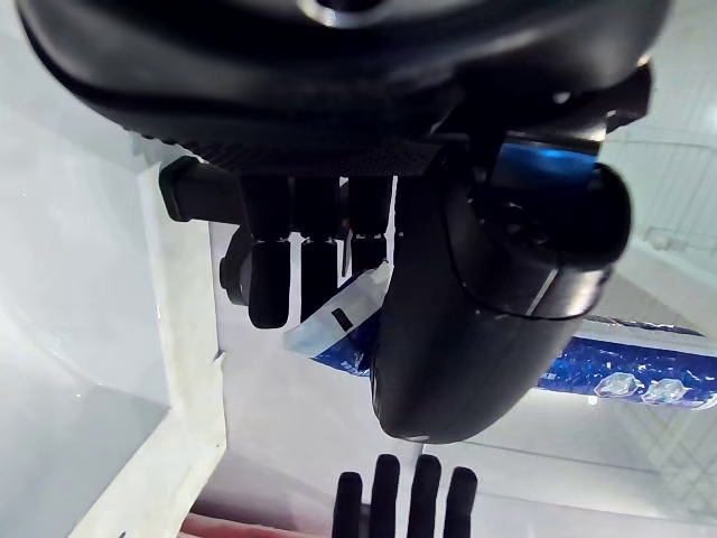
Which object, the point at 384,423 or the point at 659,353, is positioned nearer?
the point at 384,423

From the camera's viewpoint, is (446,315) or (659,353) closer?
(446,315)

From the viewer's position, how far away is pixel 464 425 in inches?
3.21

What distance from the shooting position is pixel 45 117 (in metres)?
0.255

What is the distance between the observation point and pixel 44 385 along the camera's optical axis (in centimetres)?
32.1

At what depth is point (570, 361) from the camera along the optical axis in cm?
12.5

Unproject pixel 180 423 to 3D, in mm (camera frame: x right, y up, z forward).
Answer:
(-235, -169, 408)

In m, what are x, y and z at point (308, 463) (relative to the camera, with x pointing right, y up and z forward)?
(-0.112, -0.298, 0.560)

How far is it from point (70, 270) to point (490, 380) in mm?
379

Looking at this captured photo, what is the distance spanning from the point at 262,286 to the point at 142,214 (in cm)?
24.8

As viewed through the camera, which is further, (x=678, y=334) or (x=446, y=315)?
(x=678, y=334)

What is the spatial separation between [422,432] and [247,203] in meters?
0.092

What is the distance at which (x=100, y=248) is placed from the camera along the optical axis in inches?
11.85

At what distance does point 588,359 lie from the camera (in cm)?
12.5

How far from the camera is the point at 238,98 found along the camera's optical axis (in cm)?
4.7

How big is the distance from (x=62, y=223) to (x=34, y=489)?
21.9cm

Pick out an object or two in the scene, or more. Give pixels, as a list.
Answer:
- tube (629, 364)

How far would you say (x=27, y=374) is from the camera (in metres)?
0.313
